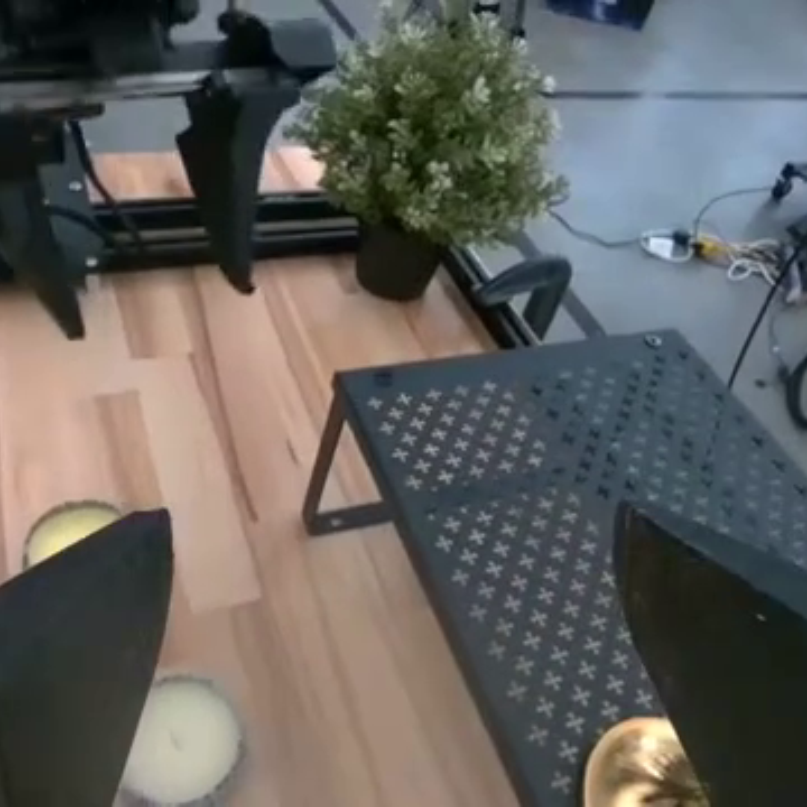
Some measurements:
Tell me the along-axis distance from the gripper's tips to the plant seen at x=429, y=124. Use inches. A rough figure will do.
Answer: 17 inches
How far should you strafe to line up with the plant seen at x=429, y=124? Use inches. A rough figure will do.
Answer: Right: 2 inches
